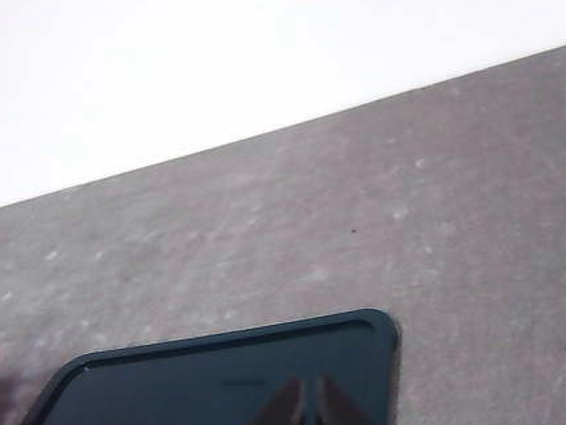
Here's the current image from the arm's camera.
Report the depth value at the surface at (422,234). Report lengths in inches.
17.8 in.
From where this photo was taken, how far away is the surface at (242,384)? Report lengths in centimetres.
37.5 cm.
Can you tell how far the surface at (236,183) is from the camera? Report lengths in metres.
0.667 m.
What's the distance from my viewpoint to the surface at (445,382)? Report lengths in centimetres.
32.3 cm.
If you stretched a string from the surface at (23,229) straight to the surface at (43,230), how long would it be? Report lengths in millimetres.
51 mm.
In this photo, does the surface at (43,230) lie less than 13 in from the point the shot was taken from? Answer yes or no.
No.
